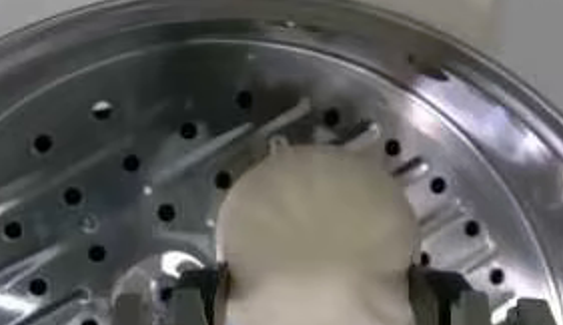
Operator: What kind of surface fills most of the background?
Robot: Shiny metal with round holes
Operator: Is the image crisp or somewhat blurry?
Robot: The image is somewhat blurry and lacks fine detail.
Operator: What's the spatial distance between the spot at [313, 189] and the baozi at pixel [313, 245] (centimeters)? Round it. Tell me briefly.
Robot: Around 2 cm, point to point.
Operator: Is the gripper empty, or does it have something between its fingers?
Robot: The gripper has a pale, rounded object between its fingers.
